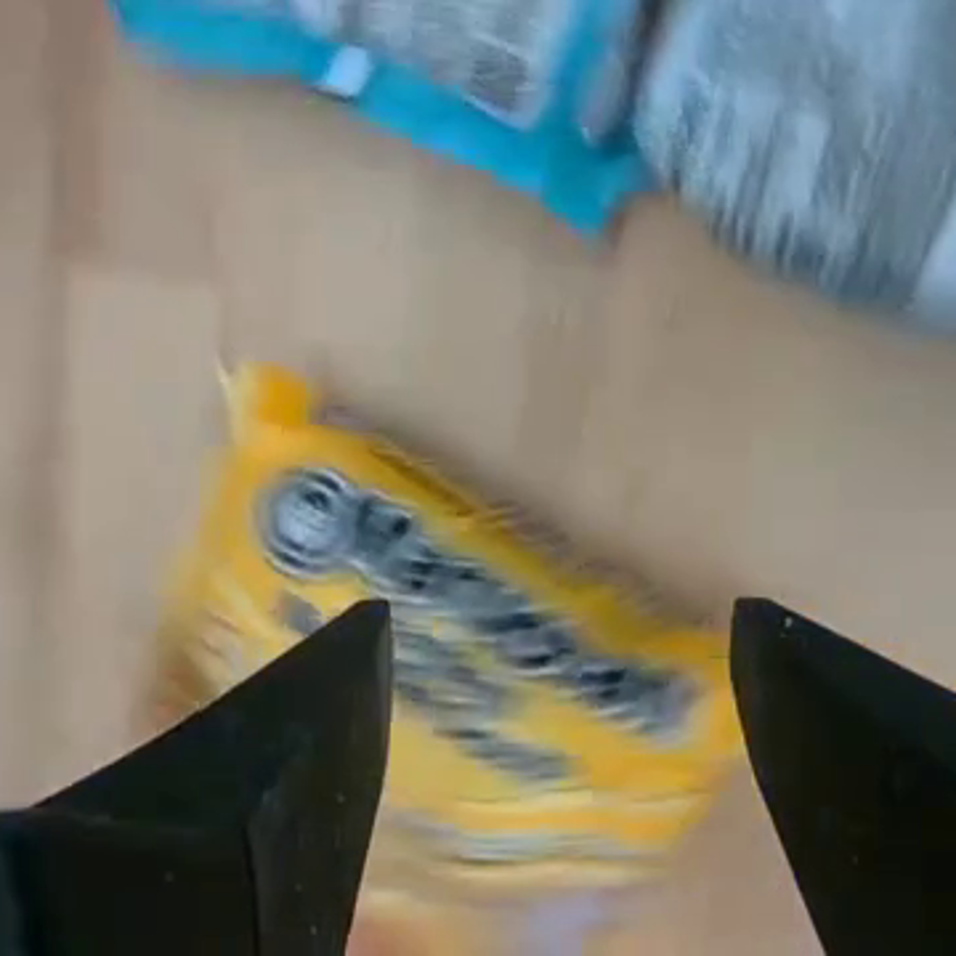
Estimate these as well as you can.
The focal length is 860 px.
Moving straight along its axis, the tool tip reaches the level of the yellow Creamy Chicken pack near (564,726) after 71 millimetres.
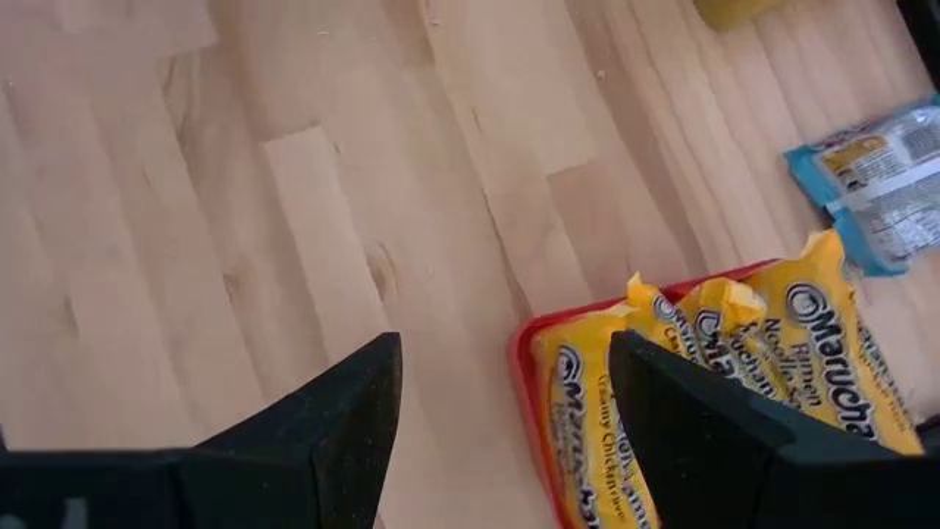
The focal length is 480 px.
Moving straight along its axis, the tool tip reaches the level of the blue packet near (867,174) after 243 millimetres.
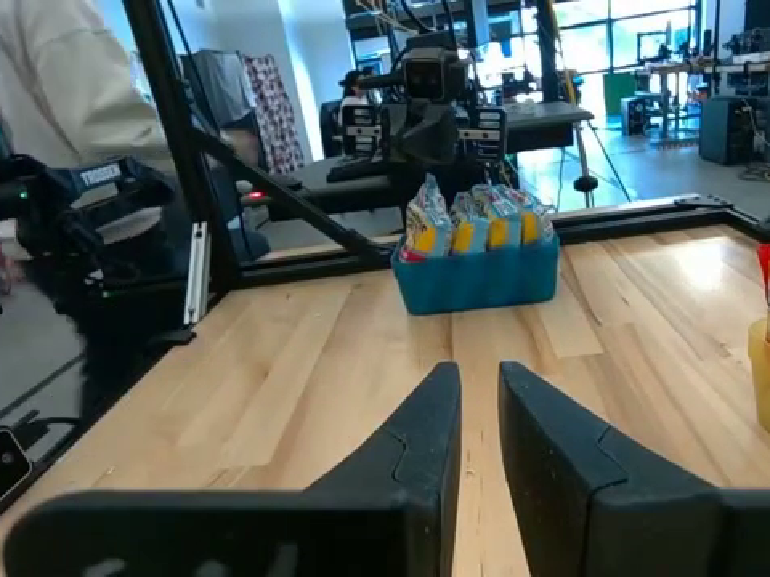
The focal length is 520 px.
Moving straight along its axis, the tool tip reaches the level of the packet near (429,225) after 439 millimetres.
